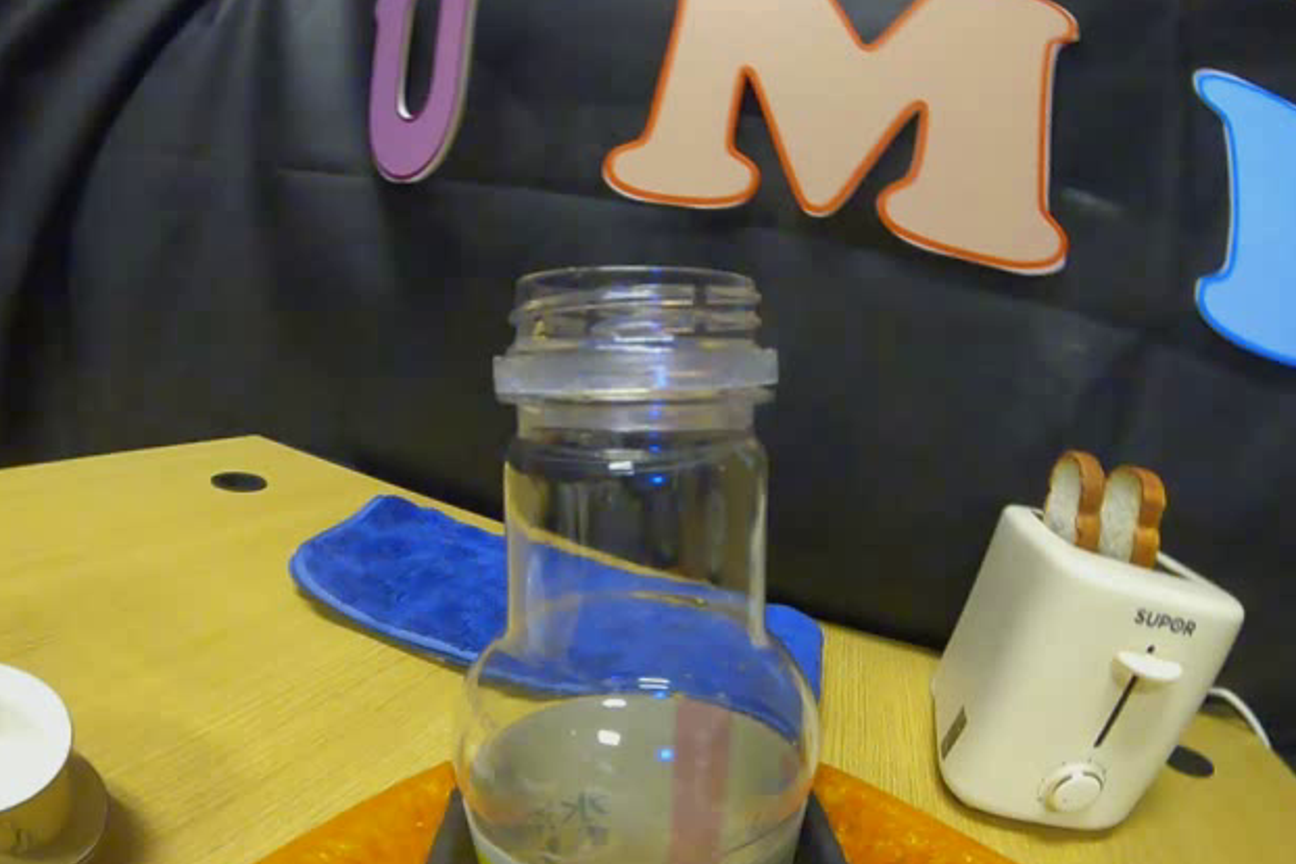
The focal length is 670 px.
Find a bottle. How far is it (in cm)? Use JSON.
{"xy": [639, 718], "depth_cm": 9.1}
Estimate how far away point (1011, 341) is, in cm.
41.7
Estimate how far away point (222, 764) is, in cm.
21.6
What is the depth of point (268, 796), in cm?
20.8
